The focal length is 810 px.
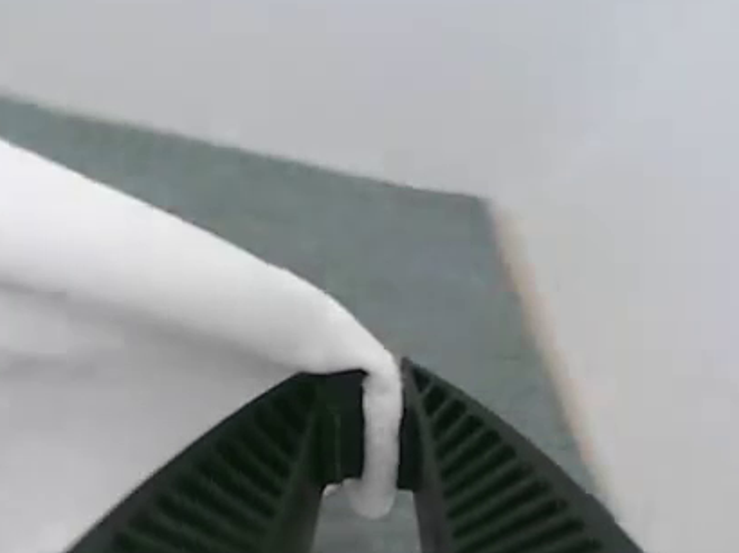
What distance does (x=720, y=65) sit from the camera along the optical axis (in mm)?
541

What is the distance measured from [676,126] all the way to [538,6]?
0.436 feet

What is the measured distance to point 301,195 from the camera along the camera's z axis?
607mm

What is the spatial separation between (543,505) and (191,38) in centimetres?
49.5

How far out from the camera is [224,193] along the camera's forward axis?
572 millimetres

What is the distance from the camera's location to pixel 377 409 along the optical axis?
0.127m

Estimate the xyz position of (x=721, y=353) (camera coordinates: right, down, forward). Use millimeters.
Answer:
(231, 51, 521)

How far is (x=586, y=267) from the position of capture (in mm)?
631

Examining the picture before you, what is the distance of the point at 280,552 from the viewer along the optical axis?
96 millimetres

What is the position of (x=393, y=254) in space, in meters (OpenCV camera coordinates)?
(0.018, -0.016, 0.613)

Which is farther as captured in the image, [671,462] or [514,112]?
[514,112]

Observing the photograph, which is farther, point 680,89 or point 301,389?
point 680,89

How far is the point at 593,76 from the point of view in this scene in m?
0.618

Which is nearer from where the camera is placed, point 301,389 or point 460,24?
point 301,389

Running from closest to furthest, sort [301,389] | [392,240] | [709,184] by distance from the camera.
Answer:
[301,389]
[709,184]
[392,240]

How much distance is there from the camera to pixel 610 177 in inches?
24.36

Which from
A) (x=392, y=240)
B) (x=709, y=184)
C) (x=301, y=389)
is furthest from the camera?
(x=392, y=240)

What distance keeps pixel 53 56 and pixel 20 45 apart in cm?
1.9

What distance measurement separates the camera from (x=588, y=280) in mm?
628

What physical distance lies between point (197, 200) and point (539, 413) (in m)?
0.283

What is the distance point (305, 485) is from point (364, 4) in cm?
48.0

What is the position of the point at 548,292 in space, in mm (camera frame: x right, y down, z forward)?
(147, 14, 660)

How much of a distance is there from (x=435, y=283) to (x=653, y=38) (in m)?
0.245
